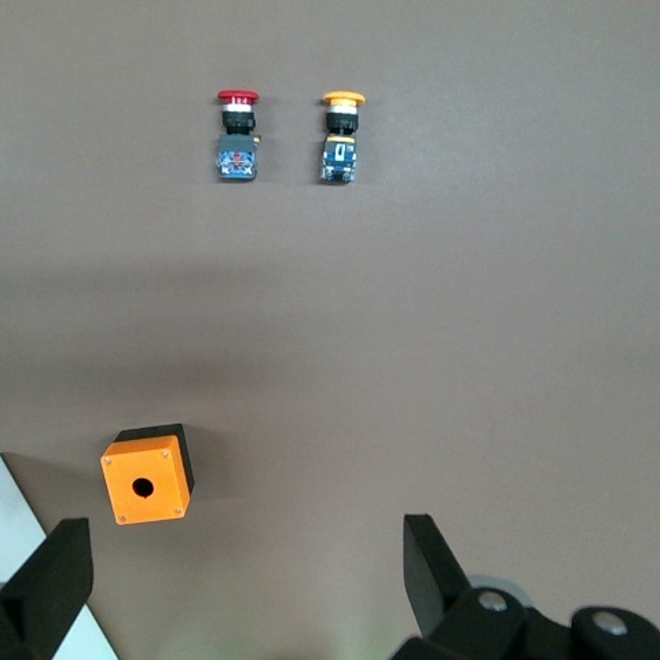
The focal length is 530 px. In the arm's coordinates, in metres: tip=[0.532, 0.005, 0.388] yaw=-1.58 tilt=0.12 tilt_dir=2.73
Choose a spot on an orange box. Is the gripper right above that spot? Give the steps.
Orange box: at (146, 464)
Going straight down, the gripper lands at: (285, 304)
Gap right in the picture ~ -0.138 m
Gap up in the picture ~ -0.149 m
Picture right, in the arm's axes = (cos(yaw), sin(yaw)) = (cos(-1.58), sin(-1.58)) = (-0.009, -1.000)
Picture up, in the arm's axes = (-sin(yaw), cos(yaw)) = (1.000, -0.009)
Move = gap right * picture right + gap up * picture up = -0.138 * (-0.009, -1.000) + (-0.149) * (1.000, -0.009) = (-0.148, 0.139) m
New position = tip + move = (0.532, 0.005) + (-0.148, 0.139) = (0.384, 0.144) m
Distance to move = sqrt((-0.148)**2 + 0.139**2) = 0.203 m
Lined up (within 0.02 m)? 0.203 >= 0.02, so no
